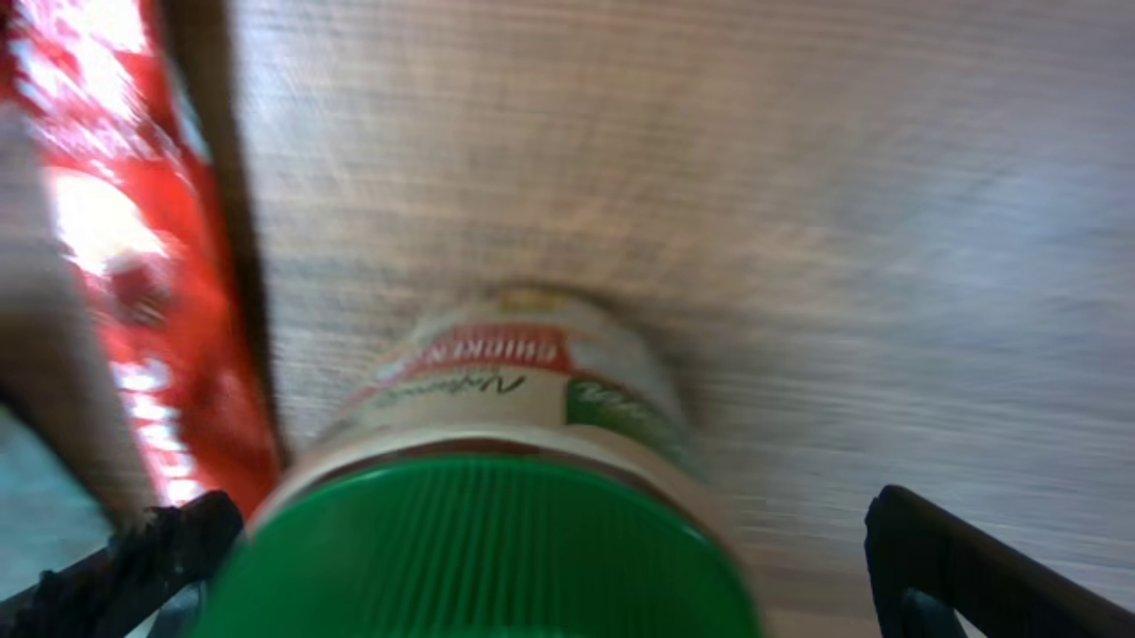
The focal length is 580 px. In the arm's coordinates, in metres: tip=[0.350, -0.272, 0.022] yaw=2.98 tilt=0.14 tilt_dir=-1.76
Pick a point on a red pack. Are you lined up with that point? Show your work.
Red pack: pixel (128, 178)
Going straight down, the gripper lands at: (563, 426)
Error right in the image ≈ -0.075 m
Error up in the image ≈ 0.054 m
Image right, in the arm's axes = (cos(yaw), sin(yaw)) = (cos(2.98), sin(2.98)) = (-0.987, 0.161)
Image up, in the arm's axes = (-sin(yaw), cos(yaw)) = (-0.161, -0.987)
Move = error right × image right + error up × image up = -0.075 × (-0.987, 0.161) + 0.054 × (-0.161, -0.987) = (0.065, -0.065) m
New position = tip + move = (0.350, -0.272) + (0.065, -0.065) = (0.415, -0.337) m
Distance to move = √(0.065² + (-0.065)²) = 0.092 m
Lined up (within 0.02 m)? 0.092 ≥ 0.02, so no
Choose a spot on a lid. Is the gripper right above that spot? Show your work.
Lid: pixel (444, 546)
Going straight down, the gripper lands at: (563, 426)
Error right in the image ≈ -0.011 m
Error up in the image ≈ 0.025 m (measured in the arm's xy plane; from this camera angle, the point appears below the landing spot)
Image right, in the arm's axes = (cos(yaw), sin(yaw)) = (cos(2.98), sin(2.98)) = (-0.987, 0.161)
Image up, in the arm's axes = (-sin(yaw), cos(yaw)) = (-0.161, -0.987)
Move = error right × image right + error up × image up = -0.011 × (-0.987, 0.161) + 0.025 × (-0.161, -0.987) = (0.007, -0.026) m
New position = tip + move = (0.350, -0.272) + (0.007, -0.026) = (0.357, -0.298) m
Distance to move = √(0.007² + (-0.026)²) = 0.027 m
Lined up (within 0.02 m)? 0.027 ≥ 0.02, so no
